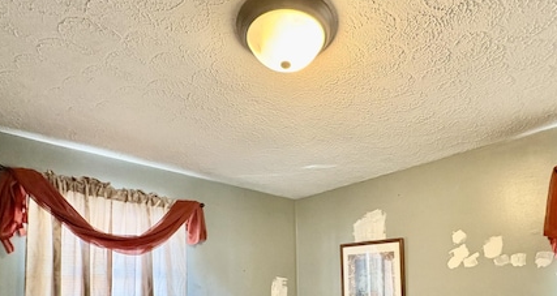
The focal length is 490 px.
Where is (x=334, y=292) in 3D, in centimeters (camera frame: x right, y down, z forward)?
(44, 112, 376)

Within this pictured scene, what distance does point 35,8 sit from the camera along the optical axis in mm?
1525

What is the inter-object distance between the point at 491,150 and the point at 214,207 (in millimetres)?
1941

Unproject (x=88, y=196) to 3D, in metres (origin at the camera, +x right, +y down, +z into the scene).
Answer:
(-1.10, 0.28, 2.87)

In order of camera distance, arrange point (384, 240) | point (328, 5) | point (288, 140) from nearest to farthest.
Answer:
1. point (328, 5)
2. point (288, 140)
3. point (384, 240)

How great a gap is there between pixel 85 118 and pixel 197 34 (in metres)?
1.04

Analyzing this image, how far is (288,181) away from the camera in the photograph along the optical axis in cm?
368

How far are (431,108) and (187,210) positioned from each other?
5.86 ft

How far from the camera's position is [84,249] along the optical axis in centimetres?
276

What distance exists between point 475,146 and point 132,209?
6.98 ft

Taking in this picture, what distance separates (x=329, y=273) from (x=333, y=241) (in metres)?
0.25

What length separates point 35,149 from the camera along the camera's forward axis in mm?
2773

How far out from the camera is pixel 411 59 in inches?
72.3

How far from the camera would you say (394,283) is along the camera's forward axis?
10.7ft

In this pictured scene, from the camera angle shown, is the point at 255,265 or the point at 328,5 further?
the point at 255,265

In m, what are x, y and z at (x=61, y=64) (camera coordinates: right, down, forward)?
(-0.81, -0.31, 1.89)

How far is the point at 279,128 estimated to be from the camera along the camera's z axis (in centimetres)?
257

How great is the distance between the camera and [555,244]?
2.37 metres

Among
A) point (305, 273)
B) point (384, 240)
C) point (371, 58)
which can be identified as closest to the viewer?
point (371, 58)

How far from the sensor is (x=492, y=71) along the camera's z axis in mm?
1929

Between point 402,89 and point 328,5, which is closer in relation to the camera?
point 328,5

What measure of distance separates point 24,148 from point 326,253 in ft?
7.44

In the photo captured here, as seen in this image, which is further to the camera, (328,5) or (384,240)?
(384,240)
